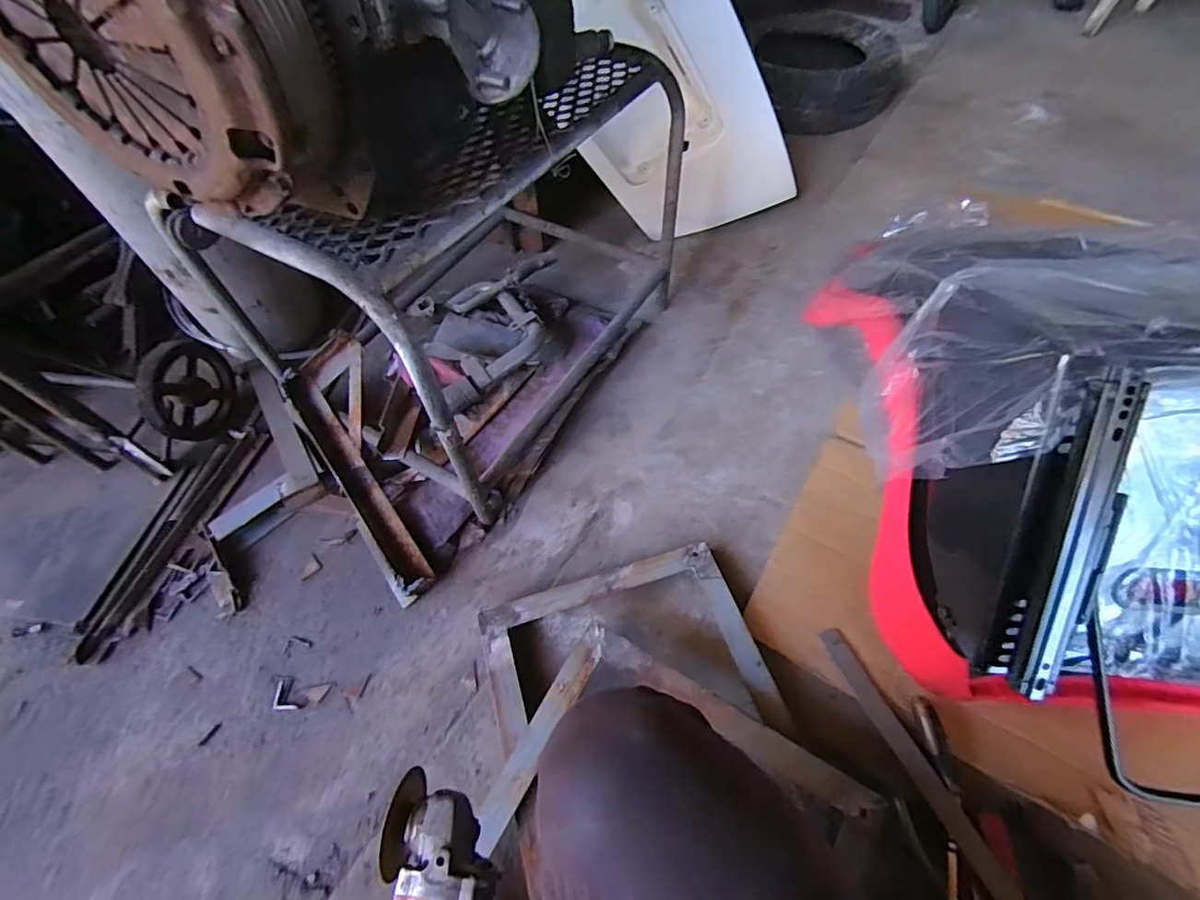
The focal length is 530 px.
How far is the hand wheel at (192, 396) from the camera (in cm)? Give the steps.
Endpoints: (135, 388), (237, 388)
Actual size: about 19.1 cm
Size in pixels = 237 - 135 = 102 px
Depth = focal length * actual size / size in pixels = 530 * 19.1 / 102 = 99.2 cm
